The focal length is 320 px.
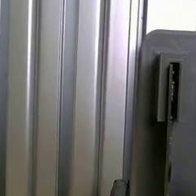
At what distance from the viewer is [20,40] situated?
194mm

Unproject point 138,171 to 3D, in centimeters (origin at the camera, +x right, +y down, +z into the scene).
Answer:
(2.4, 4.4, 18.7)

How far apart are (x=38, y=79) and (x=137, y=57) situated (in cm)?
5.9

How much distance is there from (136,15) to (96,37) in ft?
0.088

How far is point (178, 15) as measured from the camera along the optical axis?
0.184 metres

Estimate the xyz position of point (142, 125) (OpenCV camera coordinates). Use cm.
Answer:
(2.6, 1.6, 18.5)

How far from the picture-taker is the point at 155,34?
181 mm

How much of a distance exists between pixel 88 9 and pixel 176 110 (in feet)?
0.258

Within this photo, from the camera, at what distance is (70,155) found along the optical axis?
0.193 m

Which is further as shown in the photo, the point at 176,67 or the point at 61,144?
the point at 61,144

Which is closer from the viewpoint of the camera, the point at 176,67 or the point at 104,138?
the point at 176,67

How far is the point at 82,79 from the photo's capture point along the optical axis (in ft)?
0.627

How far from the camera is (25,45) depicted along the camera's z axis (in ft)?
0.635

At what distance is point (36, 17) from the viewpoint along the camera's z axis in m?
0.194

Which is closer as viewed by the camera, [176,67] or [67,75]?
[176,67]

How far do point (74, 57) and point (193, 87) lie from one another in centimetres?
7.1

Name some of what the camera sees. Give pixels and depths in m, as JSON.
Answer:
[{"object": "upright ram", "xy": [166, 159], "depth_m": 0.178}]

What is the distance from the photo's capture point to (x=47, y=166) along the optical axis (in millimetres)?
194
